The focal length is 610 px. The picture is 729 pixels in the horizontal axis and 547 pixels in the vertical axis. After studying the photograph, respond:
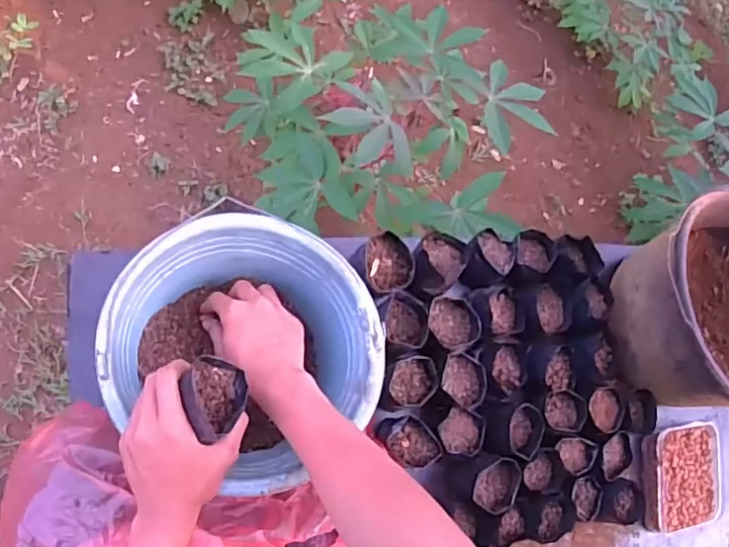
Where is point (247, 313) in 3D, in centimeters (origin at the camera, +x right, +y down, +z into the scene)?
(-10.9, 3.7, 56.0)

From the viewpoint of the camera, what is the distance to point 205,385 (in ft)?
1.564

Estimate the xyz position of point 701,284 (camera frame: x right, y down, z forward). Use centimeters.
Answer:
(52.0, -1.2, 82.6)

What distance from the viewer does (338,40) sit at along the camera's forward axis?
172.4cm

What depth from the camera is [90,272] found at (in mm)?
658

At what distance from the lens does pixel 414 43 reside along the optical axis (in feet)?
4.329

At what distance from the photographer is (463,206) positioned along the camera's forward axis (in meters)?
1.101

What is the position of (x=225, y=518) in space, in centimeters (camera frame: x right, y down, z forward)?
(-13.1, 23.9, 54.7)

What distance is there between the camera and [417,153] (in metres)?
1.341

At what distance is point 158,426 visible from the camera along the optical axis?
44.7cm

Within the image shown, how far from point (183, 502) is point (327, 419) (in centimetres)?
13.3

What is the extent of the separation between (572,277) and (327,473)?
1.598 feet

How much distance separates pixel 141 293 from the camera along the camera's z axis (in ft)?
1.772

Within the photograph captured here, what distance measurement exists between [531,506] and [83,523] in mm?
501

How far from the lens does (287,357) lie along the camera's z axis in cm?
55.4
